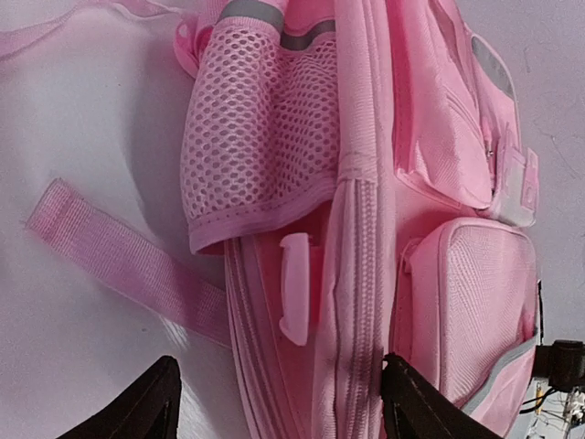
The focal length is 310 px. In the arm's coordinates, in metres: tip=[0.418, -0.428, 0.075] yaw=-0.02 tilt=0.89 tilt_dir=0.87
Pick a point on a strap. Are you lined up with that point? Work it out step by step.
Strap: pixel (78, 230)
Going straight down, the gripper lands at: (285, 371)
Gap right in the image ≈ -0.064 m
Gap up in the image ≈ 0.048 m
Image right, in the arm's axes = (cos(yaw), sin(yaw)) = (cos(-0.02), sin(-0.02)) = (1.000, -0.020)
Image up, in the arm's axes = (-sin(yaw), cos(yaw)) = (0.020, 1.000)
Move = gap right * image right + gap up * image up = -0.064 * (1.000, -0.020) + 0.048 * (0.020, 1.000) = (-0.063, 0.049) m
New position = tip + move = (0.418, -0.428) + (-0.063, 0.049) = (0.355, -0.379) m
Distance to move = sqrt((-0.063)^2 + 0.049^2) = 0.080 m
Lined up (within 0.02 m)? 0.080 >= 0.02, so no
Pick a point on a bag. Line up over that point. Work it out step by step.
Bag: pixel (303, 187)
Going straight down, the gripper lands at: (285, 371)
Gap right in the image ≈ -0.001 m
Gap up in the image ≈ 0.059 m
Image right, in the arm's axes = (cos(yaw), sin(yaw)) = (cos(-0.02), sin(-0.02)) = (1.000, -0.020)
Image up, in the arm's axes = (-sin(yaw), cos(yaw)) = (0.020, 1.000)
Move = gap right * image right + gap up * image up = -0.001 * (1.000, -0.020) + 0.059 * (0.020, 1.000) = (0.000, 0.059) m
New position = tip + move = (0.418, -0.428) + (0.000, 0.059) = (0.418, -0.369) m
Distance to move = sqrt(0.000^2 + 0.059^2) = 0.059 m
Lined up before moving (within 0.02 m)? 0.059 >= 0.02, so no
